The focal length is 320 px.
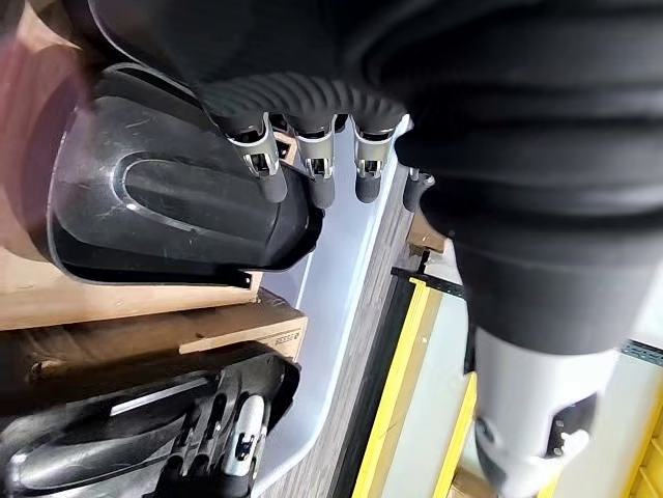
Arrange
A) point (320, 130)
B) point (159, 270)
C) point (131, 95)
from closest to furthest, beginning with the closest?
point (320, 130), point (131, 95), point (159, 270)

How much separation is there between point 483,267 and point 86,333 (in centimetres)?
33.5

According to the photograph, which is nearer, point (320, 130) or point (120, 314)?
point (320, 130)

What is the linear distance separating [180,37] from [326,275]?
1.439ft

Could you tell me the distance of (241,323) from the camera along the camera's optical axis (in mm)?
373

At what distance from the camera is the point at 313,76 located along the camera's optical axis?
2.97 inches

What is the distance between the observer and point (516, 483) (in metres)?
0.07

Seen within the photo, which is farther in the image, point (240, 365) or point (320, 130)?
point (240, 365)

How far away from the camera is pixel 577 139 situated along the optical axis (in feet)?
0.15

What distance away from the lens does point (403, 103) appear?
0.212 ft

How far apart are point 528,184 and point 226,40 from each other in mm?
69

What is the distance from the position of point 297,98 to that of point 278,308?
0.38 meters

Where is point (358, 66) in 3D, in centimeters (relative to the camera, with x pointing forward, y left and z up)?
(6.4, -0.4, 3.9)

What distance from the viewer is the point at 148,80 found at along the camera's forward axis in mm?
275

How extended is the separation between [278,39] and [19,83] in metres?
0.27

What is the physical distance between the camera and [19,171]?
229 millimetres

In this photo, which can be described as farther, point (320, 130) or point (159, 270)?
point (159, 270)

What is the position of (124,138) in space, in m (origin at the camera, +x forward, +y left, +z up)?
(0.281, 0.185, 0.111)

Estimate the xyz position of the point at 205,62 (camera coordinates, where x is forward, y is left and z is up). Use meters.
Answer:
(0.078, 0.032, 0.049)

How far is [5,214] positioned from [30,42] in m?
0.12

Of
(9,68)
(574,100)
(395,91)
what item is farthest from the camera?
(9,68)

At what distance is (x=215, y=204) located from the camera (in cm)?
36.8

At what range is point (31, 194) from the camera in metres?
0.23
